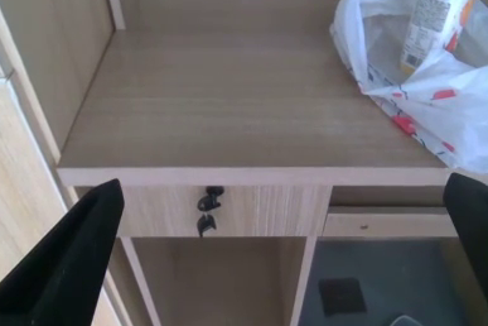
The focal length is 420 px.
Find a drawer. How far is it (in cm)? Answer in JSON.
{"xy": [261, 211], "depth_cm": 54.5}
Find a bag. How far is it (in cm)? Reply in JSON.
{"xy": [463, 105], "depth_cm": 44.0}
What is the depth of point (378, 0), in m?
0.557
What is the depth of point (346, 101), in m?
0.555
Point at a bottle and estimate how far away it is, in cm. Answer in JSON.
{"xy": [443, 6], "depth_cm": 51.4}
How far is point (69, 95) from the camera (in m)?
0.503
